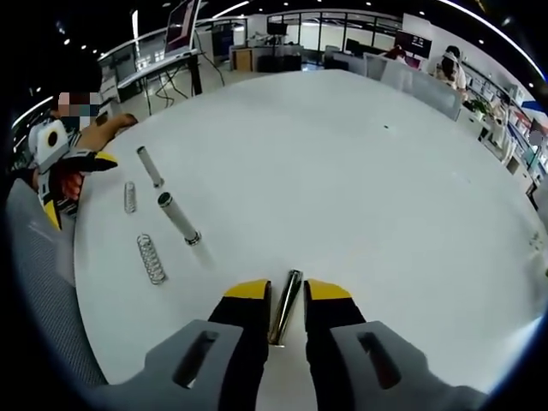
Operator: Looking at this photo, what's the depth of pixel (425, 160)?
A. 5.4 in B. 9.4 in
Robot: B
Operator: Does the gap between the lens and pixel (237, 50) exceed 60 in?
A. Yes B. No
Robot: A
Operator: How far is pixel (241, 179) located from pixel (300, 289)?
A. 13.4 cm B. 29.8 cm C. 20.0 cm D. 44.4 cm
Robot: A
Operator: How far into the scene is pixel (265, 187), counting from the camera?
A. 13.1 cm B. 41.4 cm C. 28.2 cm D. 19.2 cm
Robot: D
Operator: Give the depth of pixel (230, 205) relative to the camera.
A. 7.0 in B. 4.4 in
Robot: A
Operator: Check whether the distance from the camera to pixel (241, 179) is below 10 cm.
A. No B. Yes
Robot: A
